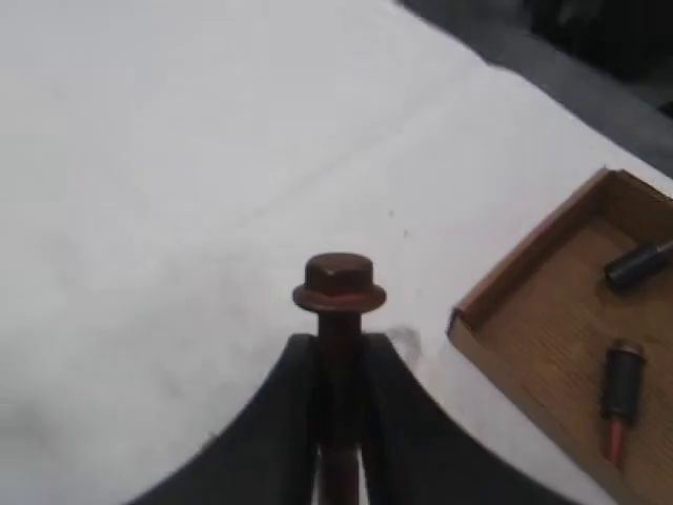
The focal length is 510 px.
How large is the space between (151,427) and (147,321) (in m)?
0.07

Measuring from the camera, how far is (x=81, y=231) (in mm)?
375

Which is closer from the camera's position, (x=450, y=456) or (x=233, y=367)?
(x=450, y=456)

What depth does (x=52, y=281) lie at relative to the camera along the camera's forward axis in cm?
35.5

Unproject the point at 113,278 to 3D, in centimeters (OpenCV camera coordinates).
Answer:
(-15.3, 3.3, 35.5)

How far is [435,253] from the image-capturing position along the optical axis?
360 millimetres

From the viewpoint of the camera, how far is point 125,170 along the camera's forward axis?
40.2 centimetres

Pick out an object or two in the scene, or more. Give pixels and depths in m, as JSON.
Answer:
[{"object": "copper bolt", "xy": [340, 286], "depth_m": 0.109}]

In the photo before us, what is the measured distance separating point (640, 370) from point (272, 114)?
0.32 m

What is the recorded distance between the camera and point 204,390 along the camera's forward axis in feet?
1.03

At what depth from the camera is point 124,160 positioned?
40.7 cm

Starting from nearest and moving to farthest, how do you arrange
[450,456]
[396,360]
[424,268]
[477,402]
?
[450,456] → [396,360] → [477,402] → [424,268]

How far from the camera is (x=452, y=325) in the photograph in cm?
31.2

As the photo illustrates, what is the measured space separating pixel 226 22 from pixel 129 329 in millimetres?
301

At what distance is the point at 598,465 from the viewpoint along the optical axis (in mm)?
268

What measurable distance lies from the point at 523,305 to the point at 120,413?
257 millimetres

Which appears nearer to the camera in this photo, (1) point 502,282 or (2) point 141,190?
(1) point 502,282

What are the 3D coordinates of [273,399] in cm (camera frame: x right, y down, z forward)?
(-1.1, 2.8, 8.7)
